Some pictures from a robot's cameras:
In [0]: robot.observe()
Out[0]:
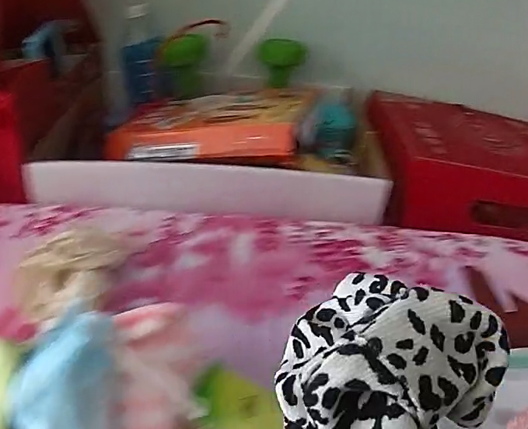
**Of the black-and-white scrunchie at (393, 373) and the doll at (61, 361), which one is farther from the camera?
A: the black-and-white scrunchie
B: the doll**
B

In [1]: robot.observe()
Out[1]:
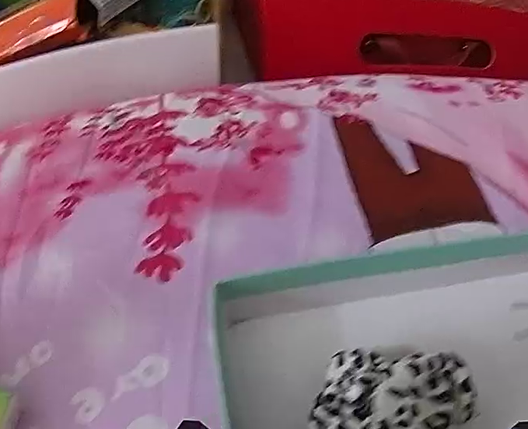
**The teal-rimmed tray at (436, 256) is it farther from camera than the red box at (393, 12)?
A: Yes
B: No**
B

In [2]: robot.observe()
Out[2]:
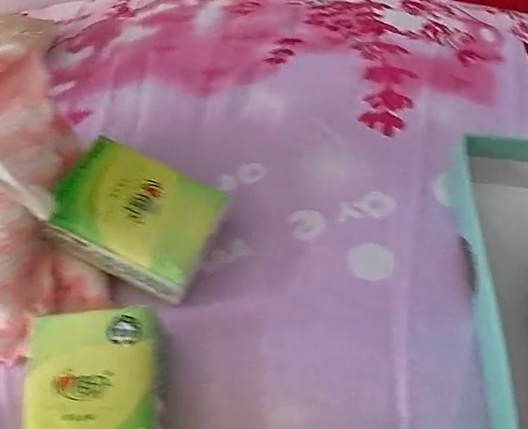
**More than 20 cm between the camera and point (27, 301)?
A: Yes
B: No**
B

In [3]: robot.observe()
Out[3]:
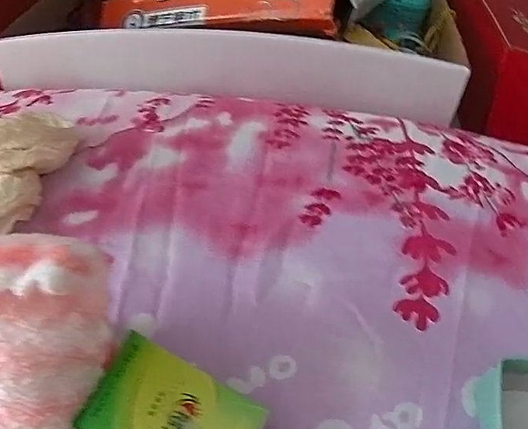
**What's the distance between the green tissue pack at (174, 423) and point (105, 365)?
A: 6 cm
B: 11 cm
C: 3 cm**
C

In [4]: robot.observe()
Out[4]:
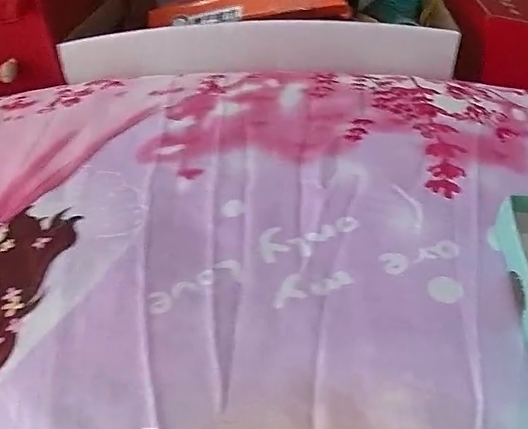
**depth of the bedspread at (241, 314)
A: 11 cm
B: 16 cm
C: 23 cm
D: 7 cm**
C

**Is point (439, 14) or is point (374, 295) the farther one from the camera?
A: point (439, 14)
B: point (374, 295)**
A

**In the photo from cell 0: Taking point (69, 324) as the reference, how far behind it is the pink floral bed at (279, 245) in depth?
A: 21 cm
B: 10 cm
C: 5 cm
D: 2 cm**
A

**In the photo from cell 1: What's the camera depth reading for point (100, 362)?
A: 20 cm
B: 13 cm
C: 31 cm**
A

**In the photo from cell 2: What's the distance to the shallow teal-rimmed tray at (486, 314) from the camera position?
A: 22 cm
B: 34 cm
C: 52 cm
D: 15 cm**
D

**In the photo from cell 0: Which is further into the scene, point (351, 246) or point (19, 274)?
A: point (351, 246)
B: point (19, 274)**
A

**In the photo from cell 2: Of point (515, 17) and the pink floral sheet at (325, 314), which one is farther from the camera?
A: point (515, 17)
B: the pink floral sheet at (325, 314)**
A

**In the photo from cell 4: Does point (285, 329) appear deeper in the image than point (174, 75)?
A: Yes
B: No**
B

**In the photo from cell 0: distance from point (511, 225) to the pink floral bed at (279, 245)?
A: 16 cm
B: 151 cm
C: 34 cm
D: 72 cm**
C

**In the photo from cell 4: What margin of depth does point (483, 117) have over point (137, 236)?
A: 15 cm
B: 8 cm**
B

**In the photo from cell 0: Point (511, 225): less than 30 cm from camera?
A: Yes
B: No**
B

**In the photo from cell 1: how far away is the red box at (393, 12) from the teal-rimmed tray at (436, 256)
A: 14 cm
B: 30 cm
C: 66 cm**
B

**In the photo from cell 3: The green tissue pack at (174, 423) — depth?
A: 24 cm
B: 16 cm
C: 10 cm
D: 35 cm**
B

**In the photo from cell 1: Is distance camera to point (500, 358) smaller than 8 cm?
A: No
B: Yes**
A

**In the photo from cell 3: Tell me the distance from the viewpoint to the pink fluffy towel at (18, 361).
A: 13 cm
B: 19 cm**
A

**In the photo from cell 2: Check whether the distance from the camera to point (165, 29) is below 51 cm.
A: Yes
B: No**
A

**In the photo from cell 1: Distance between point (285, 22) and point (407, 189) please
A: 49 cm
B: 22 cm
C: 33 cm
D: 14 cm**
B

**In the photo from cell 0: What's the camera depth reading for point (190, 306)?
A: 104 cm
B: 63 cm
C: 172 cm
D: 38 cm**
D

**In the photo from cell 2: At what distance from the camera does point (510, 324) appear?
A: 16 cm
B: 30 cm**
A

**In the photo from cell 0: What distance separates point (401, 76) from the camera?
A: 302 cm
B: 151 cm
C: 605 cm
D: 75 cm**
D

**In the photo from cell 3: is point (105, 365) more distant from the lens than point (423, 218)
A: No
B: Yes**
A

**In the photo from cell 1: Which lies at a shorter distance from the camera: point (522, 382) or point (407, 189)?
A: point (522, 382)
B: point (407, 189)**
A

